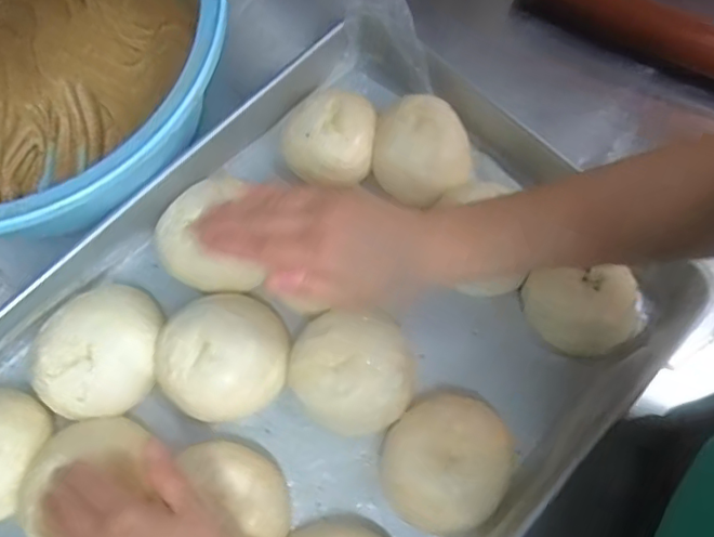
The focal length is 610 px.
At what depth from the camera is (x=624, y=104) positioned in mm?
596

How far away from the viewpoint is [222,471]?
455 mm

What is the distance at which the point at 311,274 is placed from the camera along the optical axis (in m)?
0.38

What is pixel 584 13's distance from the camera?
24.05 inches

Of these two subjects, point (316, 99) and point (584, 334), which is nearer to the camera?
point (584, 334)

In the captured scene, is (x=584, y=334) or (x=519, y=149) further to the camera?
(x=519, y=149)

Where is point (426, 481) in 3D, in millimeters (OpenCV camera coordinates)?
(51, 155, 447)

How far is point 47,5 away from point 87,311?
1.052 ft

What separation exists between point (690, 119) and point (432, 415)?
1.257ft

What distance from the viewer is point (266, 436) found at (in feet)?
1.63

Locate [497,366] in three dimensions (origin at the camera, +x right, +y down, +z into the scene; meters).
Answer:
(0.118, 0.083, 0.517)

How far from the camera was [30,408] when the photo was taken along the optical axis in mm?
481

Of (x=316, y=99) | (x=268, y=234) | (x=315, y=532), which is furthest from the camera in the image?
(x=316, y=99)

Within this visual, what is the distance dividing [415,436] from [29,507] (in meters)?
0.28

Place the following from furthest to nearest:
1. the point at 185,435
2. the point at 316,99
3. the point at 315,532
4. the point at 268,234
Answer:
the point at 316,99, the point at 185,435, the point at 315,532, the point at 268,234

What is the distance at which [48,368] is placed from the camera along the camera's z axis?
1.558ft

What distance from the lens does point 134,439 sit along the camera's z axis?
18.66 inches

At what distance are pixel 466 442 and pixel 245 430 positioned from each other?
0.586 feet

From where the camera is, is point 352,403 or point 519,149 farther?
point 519,149

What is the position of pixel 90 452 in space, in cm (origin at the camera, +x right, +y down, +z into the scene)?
(-20.0, 13.7, 45.9)

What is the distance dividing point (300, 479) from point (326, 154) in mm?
269

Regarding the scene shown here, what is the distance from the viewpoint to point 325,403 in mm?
466

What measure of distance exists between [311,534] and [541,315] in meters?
0.25
